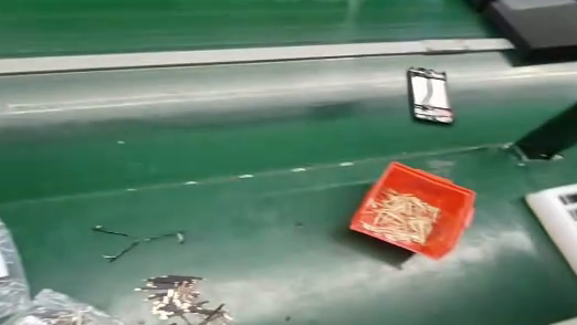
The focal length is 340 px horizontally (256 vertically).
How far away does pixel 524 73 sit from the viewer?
0.824 metres

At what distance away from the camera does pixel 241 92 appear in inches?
25.46

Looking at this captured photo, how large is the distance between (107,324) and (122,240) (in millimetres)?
129

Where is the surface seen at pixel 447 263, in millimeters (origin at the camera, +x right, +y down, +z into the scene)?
(219, 180, 453)

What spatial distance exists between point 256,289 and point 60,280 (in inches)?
8.82

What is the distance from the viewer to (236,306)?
0.359m

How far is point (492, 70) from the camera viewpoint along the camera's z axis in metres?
0.805

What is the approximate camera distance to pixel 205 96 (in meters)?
0.622

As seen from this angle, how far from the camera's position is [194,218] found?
428 mm

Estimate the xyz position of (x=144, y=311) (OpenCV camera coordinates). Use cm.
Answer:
(-16.1, 21.6, 33.7)

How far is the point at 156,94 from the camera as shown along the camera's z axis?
1.996 feet

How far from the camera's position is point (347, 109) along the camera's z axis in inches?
25.31

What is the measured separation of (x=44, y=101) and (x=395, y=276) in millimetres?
622

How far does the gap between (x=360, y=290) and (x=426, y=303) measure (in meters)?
0.091

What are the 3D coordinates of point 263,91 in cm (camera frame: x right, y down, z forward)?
(-4.4, -15.2, 65.1)

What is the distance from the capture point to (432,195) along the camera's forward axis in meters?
0.498
